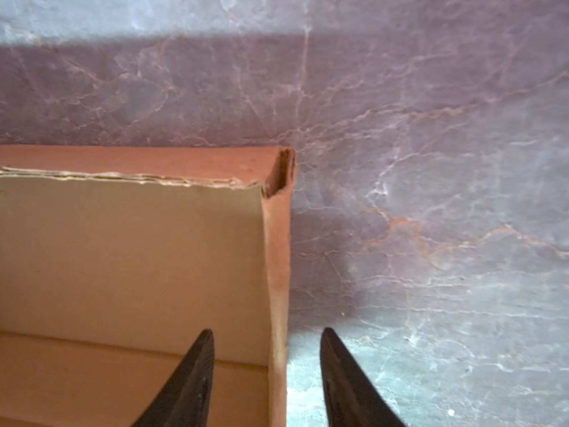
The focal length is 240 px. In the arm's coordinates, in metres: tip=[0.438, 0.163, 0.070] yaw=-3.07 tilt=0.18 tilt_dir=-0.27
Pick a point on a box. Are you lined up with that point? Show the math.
Box: at (96, 251)
Spot straight below the gripper: (276, 260)
Gap right in the picture ~ -0.118 m
Gap up in the picture ~ -0.003 m
Picture right, in the arm's axes = (cos(yaw), sin(yaw)) = (cos(-3.07), sin(-3.07)) = (-0.997, -0.072)
Picture up, in the arm's axes = (-sin(yaw), cos(yaw)) = (0.072, -0.997)
Move = gap right * picture right + gap up * picture up = -0.118 * (-0.997, -0.072) + (-0.003) * (0.072, -0.997) = (0.117, 0.011) m
New position = tip + move = (0.438, 0.163) + (0.117, 0.011) = (0.555, 0.174) m
Distance to move = sqrt(0.117**2 + 0.011**2) = 0.118 m
Lined up (within 0.02 m)? 0.118 >= 0.02, so no
